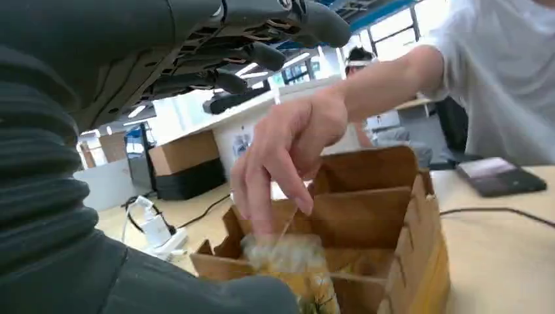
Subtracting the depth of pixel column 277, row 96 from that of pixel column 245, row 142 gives 50.5 centimetres.
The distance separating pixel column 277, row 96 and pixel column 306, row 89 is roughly 7.1 centimetres.
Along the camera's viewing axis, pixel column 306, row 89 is 58.8 centimetres out.
